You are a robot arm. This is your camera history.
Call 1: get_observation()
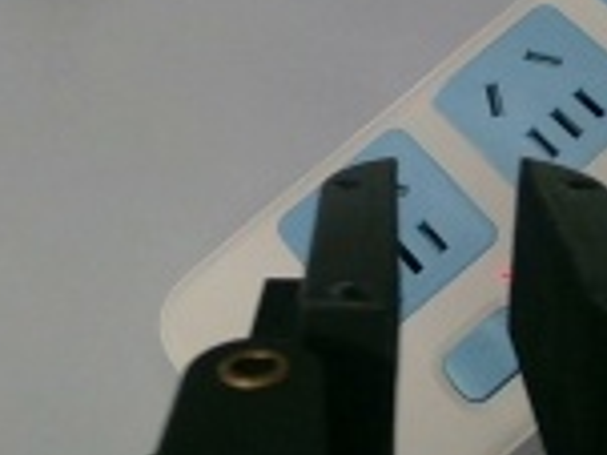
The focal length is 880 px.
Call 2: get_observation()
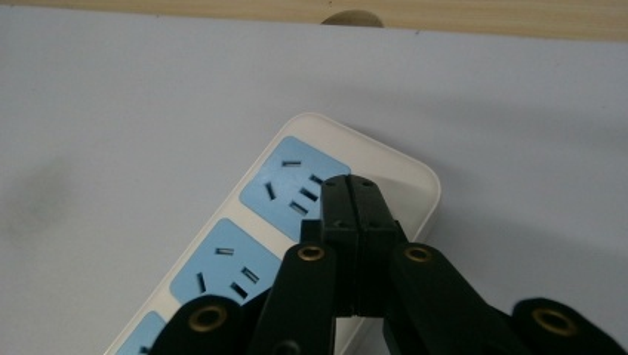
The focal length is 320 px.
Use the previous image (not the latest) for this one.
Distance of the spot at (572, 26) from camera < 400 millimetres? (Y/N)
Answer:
Y
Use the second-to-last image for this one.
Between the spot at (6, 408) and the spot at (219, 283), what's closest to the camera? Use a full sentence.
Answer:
Depth-wise, of the spot at (6, 408) and the spot at (219, 283), the nearer is the spot at (219, 283).
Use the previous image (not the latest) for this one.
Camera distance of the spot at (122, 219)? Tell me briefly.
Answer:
The depth of the spot at (122, 219) is 227 millimetres.
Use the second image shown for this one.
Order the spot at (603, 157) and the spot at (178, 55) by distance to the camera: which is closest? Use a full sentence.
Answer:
Comparing the spot at (603, 157) and the spot at (178, 55), the smaller distance from the camera belongs to the spot at (603, 157).
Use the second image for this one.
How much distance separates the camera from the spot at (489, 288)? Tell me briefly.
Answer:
The spot at (489, 288) is at a depth of 118 millimetres.
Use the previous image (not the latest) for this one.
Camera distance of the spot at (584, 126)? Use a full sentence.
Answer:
The spot at (584, 126) lies at roughly 170 millimetres from the camera.
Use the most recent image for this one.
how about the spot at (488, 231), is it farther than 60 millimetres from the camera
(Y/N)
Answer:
Y
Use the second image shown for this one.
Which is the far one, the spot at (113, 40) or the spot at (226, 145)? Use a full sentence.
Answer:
Seen from the camera, of the spot at (113, 40) and the spot at (226, 145) the further one is the spot at (113, 40).
